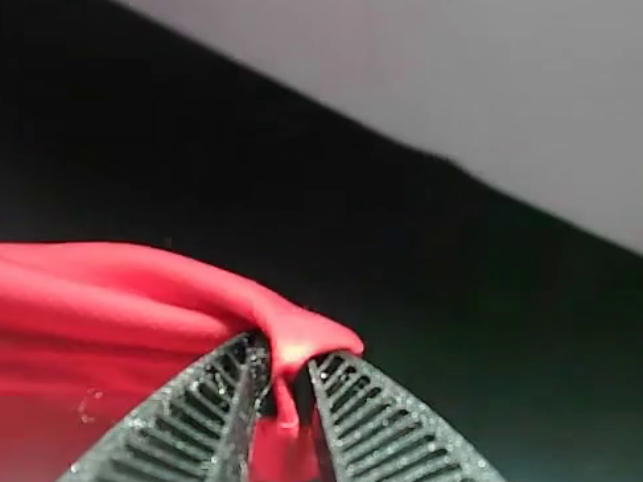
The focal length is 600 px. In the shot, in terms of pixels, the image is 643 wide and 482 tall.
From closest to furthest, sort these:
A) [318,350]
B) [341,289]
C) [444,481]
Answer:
[444,481] → [318,350] → [341,289]

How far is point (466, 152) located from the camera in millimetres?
352

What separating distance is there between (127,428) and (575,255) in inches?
12.99

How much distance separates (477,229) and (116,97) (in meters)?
0.210

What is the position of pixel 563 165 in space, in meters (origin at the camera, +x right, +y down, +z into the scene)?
(0.137, -0.043, 0.344)

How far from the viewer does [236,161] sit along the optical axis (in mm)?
313

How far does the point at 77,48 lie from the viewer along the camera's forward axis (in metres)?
0.310

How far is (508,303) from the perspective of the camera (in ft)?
1.086

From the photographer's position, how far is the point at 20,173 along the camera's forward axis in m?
0.267

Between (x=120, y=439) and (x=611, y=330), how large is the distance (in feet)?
1.064

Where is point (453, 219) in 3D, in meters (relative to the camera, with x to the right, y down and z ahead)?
(0.076, -0.012, 0.347)

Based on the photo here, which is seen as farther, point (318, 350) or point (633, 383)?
point (633, 383)

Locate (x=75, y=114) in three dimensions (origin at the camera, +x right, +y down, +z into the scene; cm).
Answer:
(-12.0, -6.2, 29.2)

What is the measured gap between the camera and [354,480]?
3.51 inches

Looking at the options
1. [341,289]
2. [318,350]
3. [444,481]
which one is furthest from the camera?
[341,289]

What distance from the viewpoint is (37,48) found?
0.302 m

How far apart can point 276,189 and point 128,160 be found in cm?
7.5

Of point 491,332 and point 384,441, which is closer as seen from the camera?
point 384,441

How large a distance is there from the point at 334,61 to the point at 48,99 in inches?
5.73

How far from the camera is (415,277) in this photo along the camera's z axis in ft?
1.040

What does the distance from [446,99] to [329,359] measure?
236 mm

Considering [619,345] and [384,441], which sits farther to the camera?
[619,345]

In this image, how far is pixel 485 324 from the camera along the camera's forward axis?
319mm
